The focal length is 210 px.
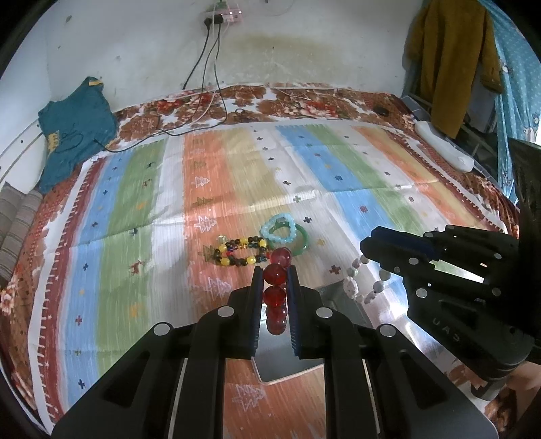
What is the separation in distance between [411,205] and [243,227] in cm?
43.2

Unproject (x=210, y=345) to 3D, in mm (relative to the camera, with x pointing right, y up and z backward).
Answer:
(-21, -40, -57)

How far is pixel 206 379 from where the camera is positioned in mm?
43

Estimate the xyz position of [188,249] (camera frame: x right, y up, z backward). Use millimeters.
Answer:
(-146, -46, -330)

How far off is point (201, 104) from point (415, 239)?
908mm

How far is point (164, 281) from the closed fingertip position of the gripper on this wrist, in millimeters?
236

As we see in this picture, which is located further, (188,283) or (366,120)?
(366,120)

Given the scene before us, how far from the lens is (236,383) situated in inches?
7.68

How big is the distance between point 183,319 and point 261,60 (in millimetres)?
1052

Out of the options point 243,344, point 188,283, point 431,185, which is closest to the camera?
point 243,344

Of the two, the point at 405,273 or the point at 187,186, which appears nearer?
the point at 405,273

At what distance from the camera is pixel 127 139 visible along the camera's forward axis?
59.7cm

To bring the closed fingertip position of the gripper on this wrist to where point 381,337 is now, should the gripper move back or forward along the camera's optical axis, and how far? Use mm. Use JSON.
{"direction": "back", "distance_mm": 71}

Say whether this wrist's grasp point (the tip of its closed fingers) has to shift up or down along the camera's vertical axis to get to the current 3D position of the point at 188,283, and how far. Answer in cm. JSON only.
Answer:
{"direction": "down", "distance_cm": 5.7}

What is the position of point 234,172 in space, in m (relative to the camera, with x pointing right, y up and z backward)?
(-0.095, 0.120, -0.484)

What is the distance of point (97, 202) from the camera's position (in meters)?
0.383

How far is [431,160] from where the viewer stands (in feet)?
2.276

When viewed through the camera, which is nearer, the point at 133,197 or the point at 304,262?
the point at 304,262

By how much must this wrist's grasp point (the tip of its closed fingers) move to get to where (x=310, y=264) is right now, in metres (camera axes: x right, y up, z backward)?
(0.060, -0.035, -0.205)

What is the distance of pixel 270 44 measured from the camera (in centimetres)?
71.5

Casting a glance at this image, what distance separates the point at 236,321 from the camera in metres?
0.074

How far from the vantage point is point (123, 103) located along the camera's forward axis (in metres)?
0.700

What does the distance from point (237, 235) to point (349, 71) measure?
1.126 m

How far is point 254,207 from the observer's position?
410mm

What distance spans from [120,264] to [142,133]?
1.878 ft

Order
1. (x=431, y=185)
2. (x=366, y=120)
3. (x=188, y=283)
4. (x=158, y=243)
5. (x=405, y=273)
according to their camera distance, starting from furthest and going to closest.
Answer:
(x=366, y=120) > (x=431, y=185) > (x=158, y=243) > (x=188, y=283) > (x=405, y=273)

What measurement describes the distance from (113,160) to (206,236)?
488 mm
